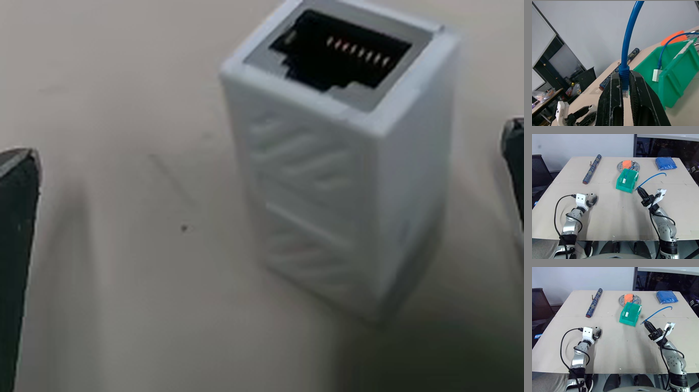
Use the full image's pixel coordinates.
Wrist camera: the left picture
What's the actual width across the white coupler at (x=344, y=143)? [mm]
Approximately 27 millimeters.
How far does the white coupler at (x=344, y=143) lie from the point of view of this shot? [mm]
Around 81 millimeters.
